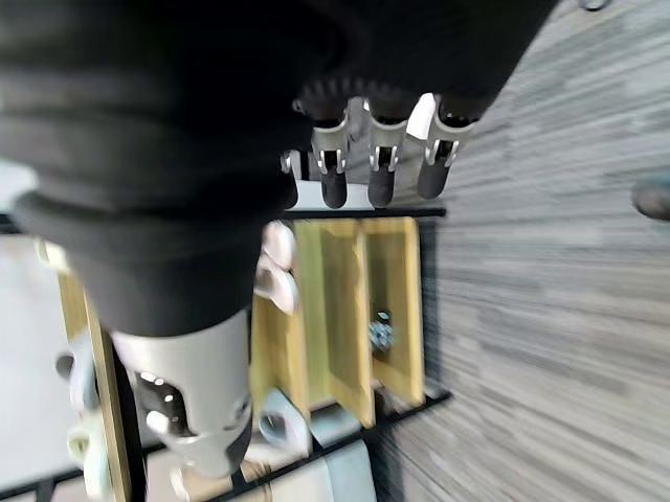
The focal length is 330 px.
In the actual world, the spot at (x=544, y=392) is how far from the spot at (x=405, y=202)? Tell me briefly.
approx 61.5 cm
How far from the camera would you say the spot at (x=507, y=192) is? Tell me briefly.
About 73.2 cm from the camera.
Say the depth of the spot at (x=179, y=293). Answer in a sentence.
It's about 5.3 cm away.
Work out how far the spot at (x=650, y=335) is from the spot at (x=513, y=170). Tell me briefly.
Best guess: 39.3 cm.
What's the distance from my viewpoint to the spot at (x=650, y=335)? Tell me briefly.
Roughly 53.3 cm.
Find which of the spot at (x=544, y=392) and the spot at (x=328, y=86) lies farther from the camera. Answer in a sentence.
The spot at (x=544, y=392) is farther.
